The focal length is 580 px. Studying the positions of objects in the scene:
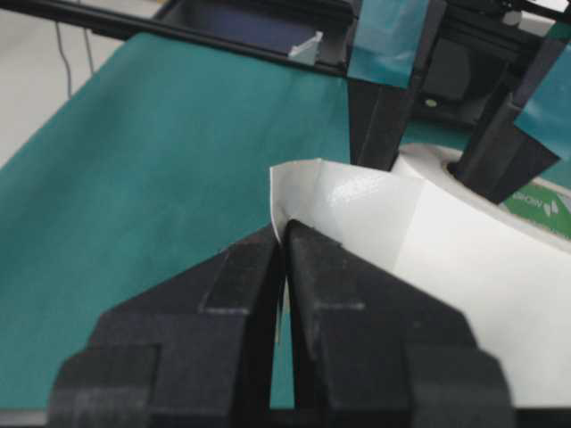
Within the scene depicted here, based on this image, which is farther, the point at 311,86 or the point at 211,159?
the point at 311,86

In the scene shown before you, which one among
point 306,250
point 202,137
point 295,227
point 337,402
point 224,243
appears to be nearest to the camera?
point 337,402

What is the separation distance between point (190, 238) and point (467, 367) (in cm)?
30.8

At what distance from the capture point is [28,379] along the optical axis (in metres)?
0.29

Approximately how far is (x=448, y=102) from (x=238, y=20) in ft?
0.72

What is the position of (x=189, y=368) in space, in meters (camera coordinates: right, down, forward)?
(-0.012, 0.019, 0.077)

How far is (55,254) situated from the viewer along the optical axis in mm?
351

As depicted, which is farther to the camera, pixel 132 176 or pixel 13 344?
pixel 132 176

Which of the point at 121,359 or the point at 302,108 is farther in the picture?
the point at 302,108

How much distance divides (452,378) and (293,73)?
0.47m

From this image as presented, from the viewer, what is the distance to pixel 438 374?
0.07 metres

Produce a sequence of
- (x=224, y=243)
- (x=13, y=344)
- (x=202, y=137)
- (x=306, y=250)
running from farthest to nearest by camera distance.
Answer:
1. (x=202, y=137)
2. (x=224, y=243)
3. (x=13, y=344)
4. (x=306, y=250)

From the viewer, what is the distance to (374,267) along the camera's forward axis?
0.11m

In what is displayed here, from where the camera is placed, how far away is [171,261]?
13.98 inches

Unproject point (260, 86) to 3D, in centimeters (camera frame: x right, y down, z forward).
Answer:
(-2.0, -11.7, 49.6)

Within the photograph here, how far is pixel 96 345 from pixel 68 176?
343 millimetres

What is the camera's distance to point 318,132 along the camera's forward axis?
45.9cm

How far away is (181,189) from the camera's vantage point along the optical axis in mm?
400

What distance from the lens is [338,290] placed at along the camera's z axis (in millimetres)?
94

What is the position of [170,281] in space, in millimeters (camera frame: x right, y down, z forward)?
(-20, 10, 104)

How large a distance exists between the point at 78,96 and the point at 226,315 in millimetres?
422

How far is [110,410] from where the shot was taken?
69 millimetres

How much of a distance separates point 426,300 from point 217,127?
37.5cm
